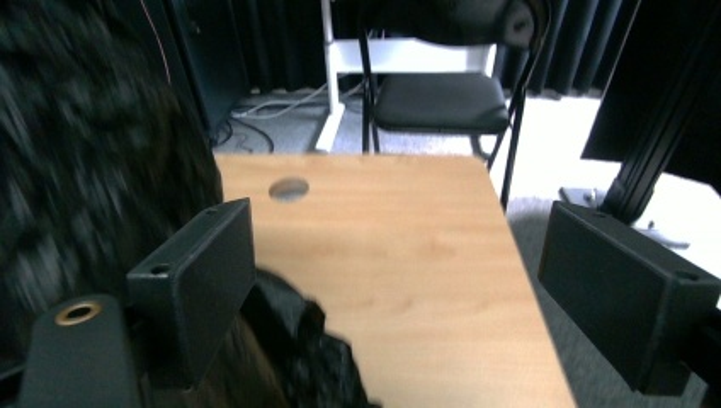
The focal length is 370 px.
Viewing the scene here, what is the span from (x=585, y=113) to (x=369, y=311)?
84.23 inches

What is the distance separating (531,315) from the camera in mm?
309

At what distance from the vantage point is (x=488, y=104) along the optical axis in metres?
1.038

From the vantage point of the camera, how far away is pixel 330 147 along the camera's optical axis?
1698mm

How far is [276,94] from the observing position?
2.206 meters

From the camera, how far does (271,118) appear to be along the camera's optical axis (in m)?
1.969

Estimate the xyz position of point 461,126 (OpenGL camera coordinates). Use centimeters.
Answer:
(27.4, 20.7, -99.3)

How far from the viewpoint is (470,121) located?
3.242 feet

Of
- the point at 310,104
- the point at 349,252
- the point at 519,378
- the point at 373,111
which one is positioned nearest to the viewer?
the point at 519,378

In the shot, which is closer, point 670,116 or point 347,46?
point 670,116

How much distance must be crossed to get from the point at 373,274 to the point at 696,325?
0.295m

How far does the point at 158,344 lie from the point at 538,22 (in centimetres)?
95.0

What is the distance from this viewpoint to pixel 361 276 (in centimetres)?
35.0

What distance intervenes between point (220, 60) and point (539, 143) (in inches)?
62.25

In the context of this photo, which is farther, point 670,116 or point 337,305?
point 670,116

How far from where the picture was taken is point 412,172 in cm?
48.4

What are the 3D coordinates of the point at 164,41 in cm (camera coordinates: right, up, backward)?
(-73.6, 61.0, -138.1)

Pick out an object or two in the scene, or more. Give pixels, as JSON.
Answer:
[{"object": "bag", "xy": [94, 170]}]
